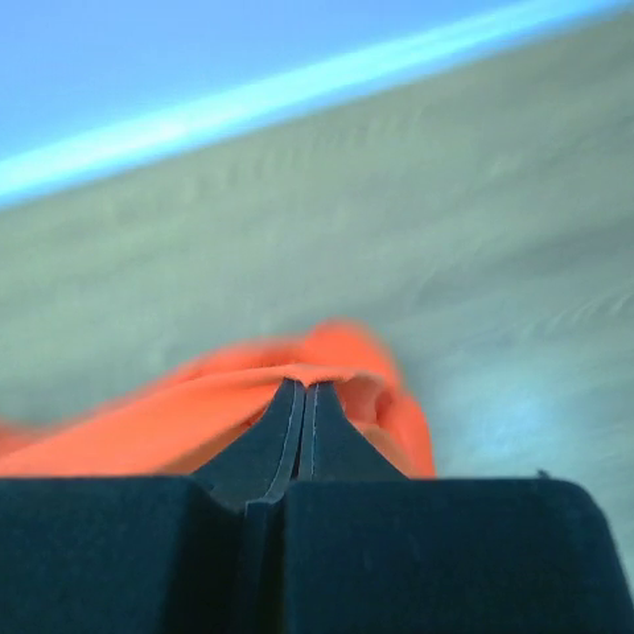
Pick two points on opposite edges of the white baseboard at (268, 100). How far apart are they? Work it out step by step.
Physical size: about 4.2 cm
Endpoints: (262, 81), (274, 120)
Size in pixels = sqrt((274 - 262)^2 + (120 - 81)^2) = 41 px
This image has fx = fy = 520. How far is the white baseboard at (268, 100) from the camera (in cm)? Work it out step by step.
Depth = focal length * physical size / size in pixels = 520 * 4.2 / 41 = 53.3 cm
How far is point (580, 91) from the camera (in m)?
0.508
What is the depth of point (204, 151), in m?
0.572
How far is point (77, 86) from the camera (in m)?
0.509
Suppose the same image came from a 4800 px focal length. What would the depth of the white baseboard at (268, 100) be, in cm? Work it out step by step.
Depth = focal length * physical size / size in pixels = 4800 * 4.2 / 41 = 491.7 cm
